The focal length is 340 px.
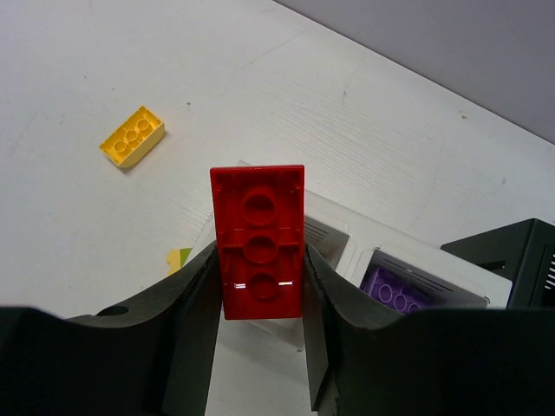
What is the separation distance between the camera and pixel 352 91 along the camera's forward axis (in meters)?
0.380

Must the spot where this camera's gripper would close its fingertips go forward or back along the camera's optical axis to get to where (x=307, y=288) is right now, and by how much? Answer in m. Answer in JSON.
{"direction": "back", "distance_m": 0.038}

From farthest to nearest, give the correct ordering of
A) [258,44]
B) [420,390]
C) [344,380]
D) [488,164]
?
[258,44] → [488,164] → [344,380] → [420,390]

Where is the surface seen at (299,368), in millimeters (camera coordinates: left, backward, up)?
(-20, -315, -145)

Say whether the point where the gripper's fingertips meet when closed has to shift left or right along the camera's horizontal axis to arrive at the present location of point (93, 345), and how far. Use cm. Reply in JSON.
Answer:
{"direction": "left", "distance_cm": 1.9}

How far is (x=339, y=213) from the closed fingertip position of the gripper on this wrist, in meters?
0.081

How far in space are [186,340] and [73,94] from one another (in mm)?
400

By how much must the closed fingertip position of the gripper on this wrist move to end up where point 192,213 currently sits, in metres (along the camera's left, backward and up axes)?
(0.081, -0.199, 0.016)

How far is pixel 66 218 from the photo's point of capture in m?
0.347

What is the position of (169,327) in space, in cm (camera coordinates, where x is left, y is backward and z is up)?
(2.2, -7.0, -2.4)

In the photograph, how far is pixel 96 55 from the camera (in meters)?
0.391

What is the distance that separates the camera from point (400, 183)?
35.6 cm

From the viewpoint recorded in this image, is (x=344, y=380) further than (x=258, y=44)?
No

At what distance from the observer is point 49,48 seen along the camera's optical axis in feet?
1.291

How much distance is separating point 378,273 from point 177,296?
19.2 cm

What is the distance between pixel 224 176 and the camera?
0.404 feet

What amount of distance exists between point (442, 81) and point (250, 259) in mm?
358

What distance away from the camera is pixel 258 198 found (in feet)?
0.405

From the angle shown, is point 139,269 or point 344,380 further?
point 139,269

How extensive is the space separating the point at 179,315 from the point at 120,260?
293 mm

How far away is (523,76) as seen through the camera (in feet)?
1.060

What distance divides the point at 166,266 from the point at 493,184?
0.351 metres

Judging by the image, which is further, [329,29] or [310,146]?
[329,29]

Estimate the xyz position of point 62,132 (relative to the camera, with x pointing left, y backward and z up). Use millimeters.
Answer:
(236, -369, 89)

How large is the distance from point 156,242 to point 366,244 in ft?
0.724

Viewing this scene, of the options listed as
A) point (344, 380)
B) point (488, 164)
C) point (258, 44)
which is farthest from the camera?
point (258, 44)

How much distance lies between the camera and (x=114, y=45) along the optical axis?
39.5cm
